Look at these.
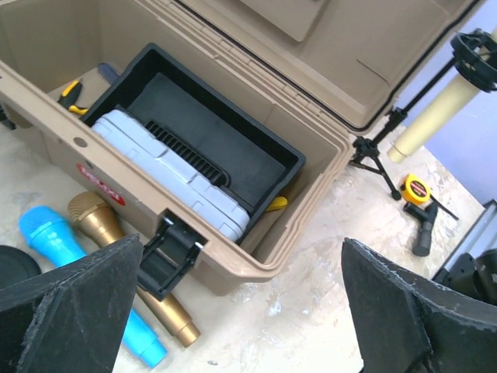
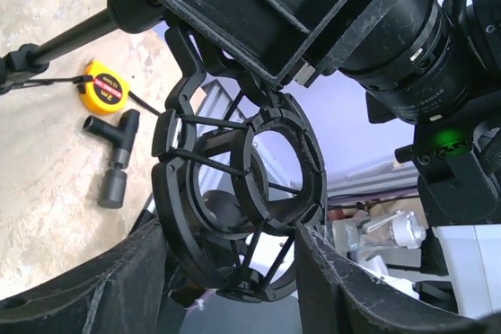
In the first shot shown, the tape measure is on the right.
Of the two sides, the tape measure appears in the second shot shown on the left.
